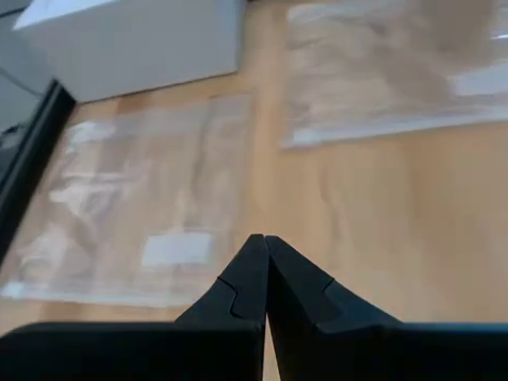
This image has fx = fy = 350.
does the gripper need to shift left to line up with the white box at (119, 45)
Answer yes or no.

yes

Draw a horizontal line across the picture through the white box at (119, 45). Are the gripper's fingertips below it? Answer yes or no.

yes

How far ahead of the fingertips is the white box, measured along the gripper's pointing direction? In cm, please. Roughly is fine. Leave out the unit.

18

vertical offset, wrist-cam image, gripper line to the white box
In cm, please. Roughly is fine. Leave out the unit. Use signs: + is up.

7

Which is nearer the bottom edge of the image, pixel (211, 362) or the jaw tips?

pixel (211, 362)

